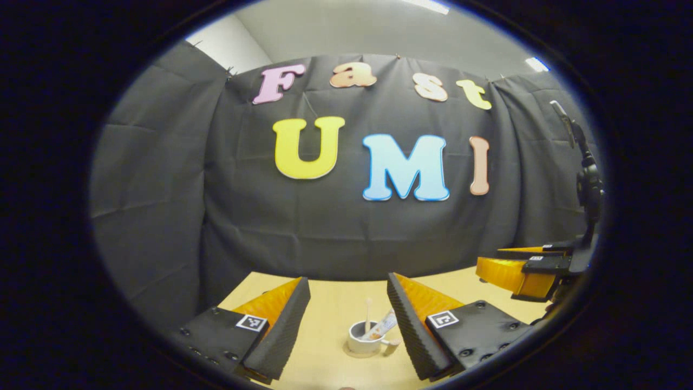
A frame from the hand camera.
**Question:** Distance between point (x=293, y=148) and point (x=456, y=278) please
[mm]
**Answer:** roughly 1034 millimetres

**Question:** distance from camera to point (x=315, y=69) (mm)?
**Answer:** roughly 804 millimetres

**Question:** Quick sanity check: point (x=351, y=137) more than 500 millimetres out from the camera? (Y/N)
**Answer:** Y

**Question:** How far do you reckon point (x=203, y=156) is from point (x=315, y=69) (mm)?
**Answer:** roughly 926 millimetres

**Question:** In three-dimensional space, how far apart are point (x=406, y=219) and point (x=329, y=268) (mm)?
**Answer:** roughly 426 millimetres

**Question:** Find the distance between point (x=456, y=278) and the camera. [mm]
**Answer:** roughly 598 millimetres

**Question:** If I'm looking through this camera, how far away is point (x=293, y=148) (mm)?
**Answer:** roughly 754 millimetres

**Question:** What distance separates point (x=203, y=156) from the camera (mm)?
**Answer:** roughly 738 millimetres

